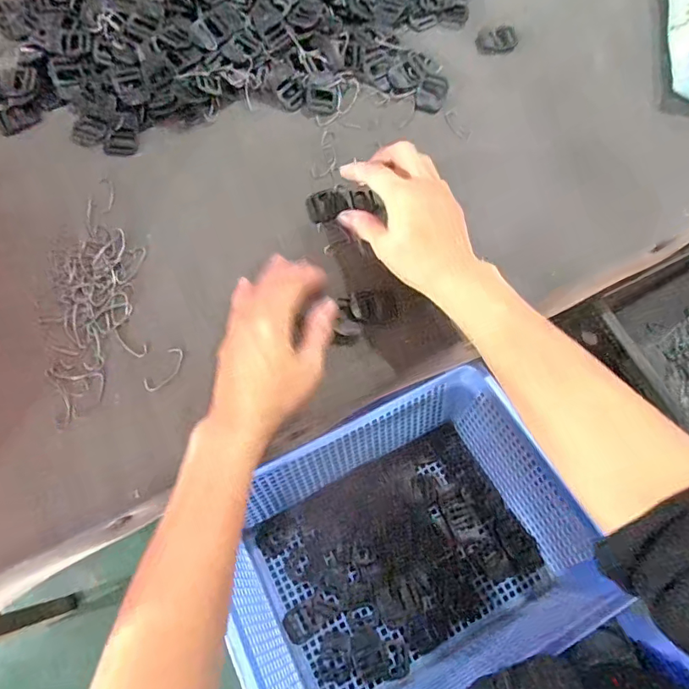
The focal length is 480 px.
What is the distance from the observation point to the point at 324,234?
1.403ft

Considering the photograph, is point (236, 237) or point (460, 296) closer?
point (460, 296)

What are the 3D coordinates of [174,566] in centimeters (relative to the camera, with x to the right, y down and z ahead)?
(-9.5, 12.5, 26.4)

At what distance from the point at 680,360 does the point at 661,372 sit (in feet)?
0.096

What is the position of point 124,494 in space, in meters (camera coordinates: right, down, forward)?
(-0.161, 0.111, 0.349)

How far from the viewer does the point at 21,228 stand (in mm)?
417

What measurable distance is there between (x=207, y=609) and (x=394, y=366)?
216 millimetres

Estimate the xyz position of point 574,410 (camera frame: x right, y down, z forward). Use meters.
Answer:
(0.145, 0.043, 0.300)

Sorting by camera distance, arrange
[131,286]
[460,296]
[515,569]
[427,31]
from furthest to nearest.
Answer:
[427,31]
[515,569]
[131,286]
[460,296]

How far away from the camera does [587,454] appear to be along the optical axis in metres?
0.300

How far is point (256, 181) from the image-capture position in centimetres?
45.2

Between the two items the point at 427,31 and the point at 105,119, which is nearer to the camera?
the point at 105,119

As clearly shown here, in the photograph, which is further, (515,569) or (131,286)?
(515,569)

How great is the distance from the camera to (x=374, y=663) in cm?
41.8

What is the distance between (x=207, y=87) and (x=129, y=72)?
7.3cm

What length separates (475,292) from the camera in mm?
341

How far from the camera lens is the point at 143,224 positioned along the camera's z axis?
0.426m

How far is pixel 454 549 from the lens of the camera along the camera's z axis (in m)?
0.467

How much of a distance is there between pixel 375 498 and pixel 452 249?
10.41 inches

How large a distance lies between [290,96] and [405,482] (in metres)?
0.397

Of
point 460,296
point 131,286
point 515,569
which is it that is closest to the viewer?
point 460,296

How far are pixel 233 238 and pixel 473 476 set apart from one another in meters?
0.334

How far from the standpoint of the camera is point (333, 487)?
490 mm
